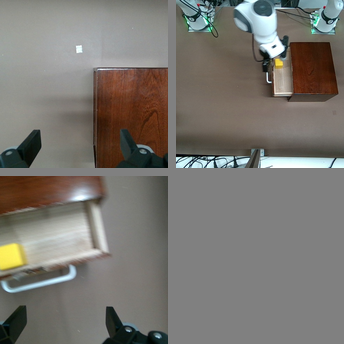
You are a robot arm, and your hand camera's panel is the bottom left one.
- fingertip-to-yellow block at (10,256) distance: 0.184 metres
